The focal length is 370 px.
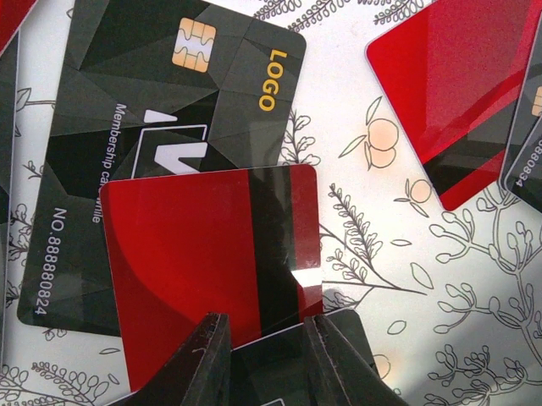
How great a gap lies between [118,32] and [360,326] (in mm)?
101

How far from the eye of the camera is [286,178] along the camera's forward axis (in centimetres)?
9.6

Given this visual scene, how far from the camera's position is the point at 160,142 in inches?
3.47

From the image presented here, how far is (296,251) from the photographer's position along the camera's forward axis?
0.326 ft

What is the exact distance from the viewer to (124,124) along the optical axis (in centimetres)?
8.6

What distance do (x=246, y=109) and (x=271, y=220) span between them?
0.029 metres

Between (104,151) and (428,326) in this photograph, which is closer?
(104,151)

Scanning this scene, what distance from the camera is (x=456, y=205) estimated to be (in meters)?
0.110

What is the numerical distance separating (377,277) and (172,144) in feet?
0.224

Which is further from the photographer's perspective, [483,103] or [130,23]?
[483,103]

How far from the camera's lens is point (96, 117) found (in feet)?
0.275

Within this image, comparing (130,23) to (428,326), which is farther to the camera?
(428,326)

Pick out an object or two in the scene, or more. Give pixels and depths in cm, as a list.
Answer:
- red card (215, 255): 9.4 cm
- black card (156, 94): 8.6 cm

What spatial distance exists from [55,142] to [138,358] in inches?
2.27

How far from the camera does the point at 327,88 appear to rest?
96mm

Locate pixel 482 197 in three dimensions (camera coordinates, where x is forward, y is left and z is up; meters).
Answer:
(0.112, -0.064, 0.002)

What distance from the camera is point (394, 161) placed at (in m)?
0.103

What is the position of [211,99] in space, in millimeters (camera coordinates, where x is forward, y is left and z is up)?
(89, 15, 25)
